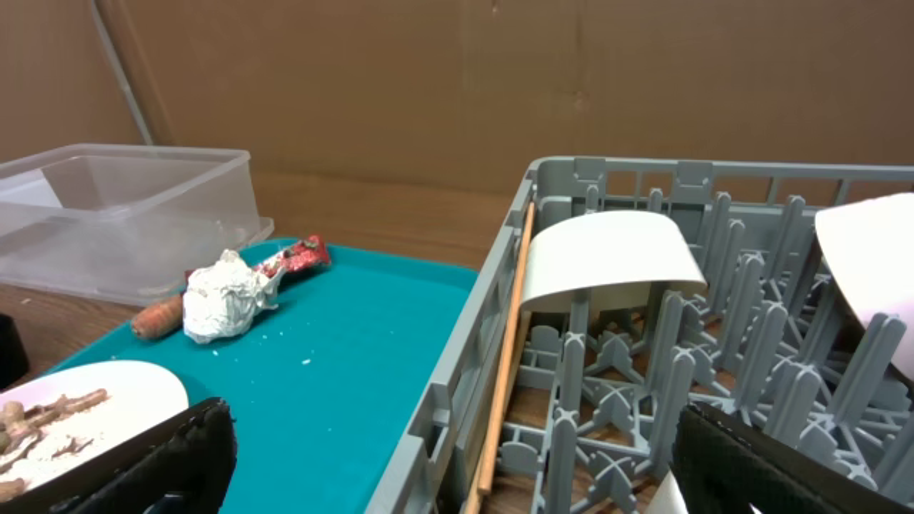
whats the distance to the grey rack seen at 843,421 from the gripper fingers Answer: roughly 29.3 centimetres
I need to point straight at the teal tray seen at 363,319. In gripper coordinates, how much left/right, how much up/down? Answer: 8.2 centimetres left, then 15.3 centimetres down
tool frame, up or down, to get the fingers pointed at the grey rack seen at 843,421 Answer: down
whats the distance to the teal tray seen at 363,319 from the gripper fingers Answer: roughly 33.1 centimetres
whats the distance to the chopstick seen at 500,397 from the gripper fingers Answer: roughly 18.2 centimetres
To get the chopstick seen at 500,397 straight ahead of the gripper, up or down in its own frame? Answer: down
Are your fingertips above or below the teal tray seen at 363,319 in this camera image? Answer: below
